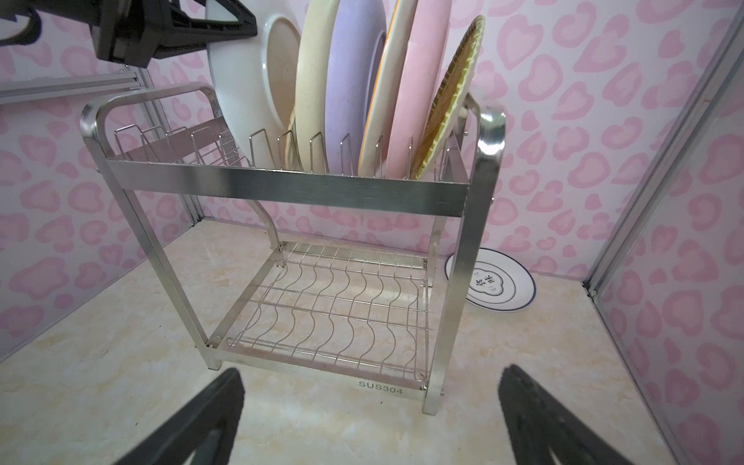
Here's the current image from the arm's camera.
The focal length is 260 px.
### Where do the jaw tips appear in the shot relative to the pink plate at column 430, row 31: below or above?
below

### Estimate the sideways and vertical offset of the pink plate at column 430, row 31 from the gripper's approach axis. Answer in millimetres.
49 mm to the right, 127 mm up

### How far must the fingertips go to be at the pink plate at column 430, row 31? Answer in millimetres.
~224 mm

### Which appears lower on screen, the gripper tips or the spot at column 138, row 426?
the spot at column 138, row 426

